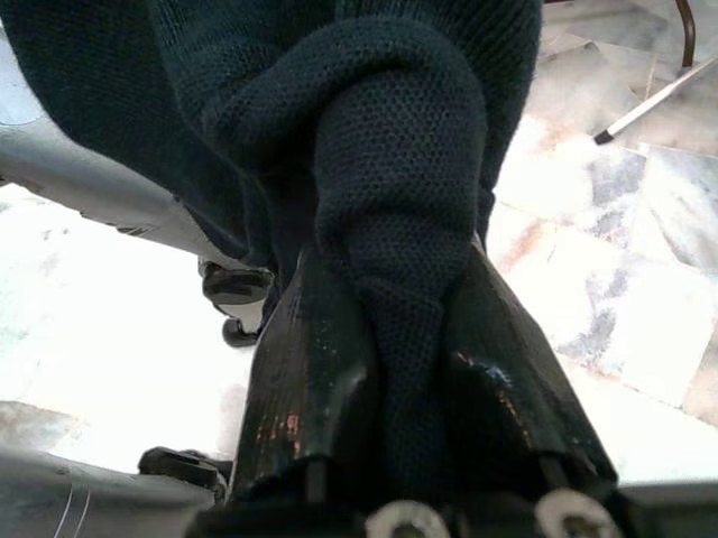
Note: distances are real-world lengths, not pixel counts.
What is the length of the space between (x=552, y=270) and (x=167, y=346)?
73.2cm

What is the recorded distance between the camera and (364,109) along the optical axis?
2.37 inches

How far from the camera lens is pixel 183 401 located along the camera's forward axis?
0.760 metres

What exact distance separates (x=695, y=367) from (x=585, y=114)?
0.569m

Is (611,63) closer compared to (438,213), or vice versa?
(438,213)

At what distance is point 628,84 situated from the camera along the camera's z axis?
104.0 cm

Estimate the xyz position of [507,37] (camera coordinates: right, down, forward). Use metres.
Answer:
(0.022, -0.033, 0.065)

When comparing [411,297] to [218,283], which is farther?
[218,283]

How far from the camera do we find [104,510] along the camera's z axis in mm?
280

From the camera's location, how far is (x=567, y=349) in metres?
0.807

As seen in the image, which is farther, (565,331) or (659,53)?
(659,53)

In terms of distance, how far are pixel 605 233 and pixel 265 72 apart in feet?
3.186

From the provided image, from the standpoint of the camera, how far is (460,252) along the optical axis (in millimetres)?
65

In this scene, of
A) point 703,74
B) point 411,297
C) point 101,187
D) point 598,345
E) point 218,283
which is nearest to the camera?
point 411,297

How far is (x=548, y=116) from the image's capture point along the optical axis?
39.83 inches

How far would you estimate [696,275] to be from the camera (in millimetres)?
860

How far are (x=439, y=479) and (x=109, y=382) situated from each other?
2.861ft

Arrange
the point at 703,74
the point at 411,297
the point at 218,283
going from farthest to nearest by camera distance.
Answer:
1. the point at 703,74
2. the point at 218,283
3. the point at 411,297

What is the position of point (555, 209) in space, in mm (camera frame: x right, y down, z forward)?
(404, -113, 920)

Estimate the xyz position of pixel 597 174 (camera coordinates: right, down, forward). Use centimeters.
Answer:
(50.6, -19.0, 95.0)

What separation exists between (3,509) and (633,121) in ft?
3.657

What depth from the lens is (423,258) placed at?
0.203 ft

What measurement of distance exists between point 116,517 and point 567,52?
4.052 ft
